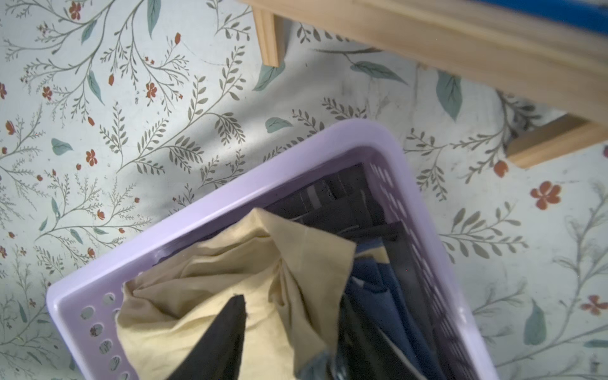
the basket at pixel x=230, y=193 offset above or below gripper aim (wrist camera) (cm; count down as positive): -3.9
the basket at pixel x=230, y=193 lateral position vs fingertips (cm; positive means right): -3.2
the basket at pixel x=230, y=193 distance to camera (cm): 10.2
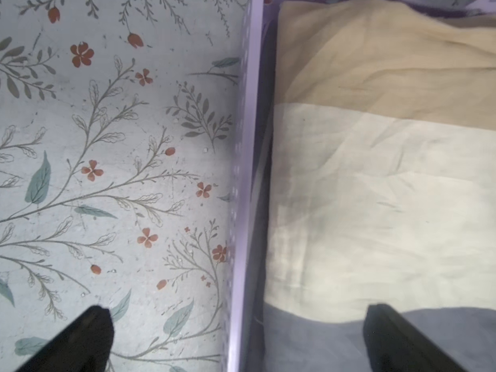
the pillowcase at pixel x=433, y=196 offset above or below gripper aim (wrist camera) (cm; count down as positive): -1.0
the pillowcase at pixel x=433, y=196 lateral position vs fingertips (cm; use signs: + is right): +10.6
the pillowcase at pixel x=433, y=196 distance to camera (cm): 14.3
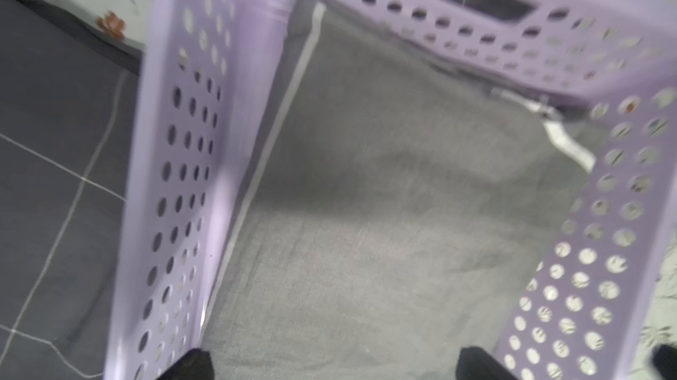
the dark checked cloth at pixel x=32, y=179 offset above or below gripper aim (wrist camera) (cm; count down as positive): -3.1
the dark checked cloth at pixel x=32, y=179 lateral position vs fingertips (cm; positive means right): -17.9
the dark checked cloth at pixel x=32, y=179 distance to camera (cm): 16.0
